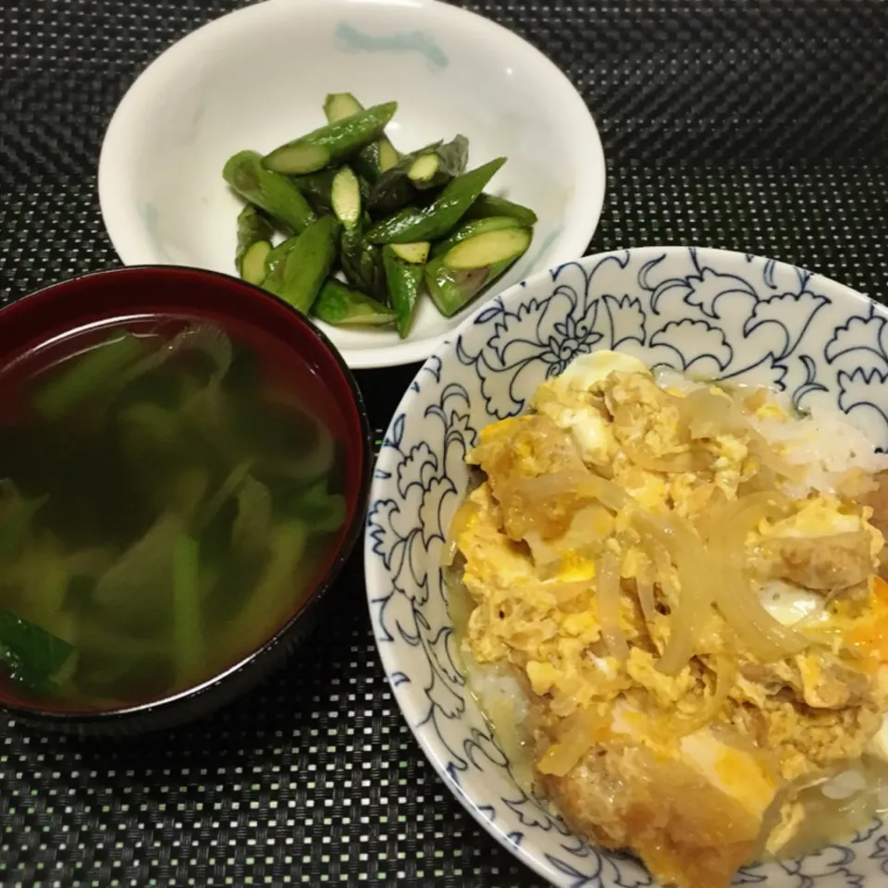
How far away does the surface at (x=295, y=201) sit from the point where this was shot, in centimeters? Roughly 42.7 centimeters.
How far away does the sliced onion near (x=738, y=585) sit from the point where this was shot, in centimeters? Roughly 31.6 centimeters.
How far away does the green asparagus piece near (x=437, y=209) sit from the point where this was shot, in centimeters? Roughly 42.0 centimeters.
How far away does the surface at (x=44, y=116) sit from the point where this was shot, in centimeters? Roughly 45.8 centimeters.
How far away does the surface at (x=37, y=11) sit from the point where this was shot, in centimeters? Roughly 48.2 centimeters.
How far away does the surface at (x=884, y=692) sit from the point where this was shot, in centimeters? Roughly 31.5 centimeters.
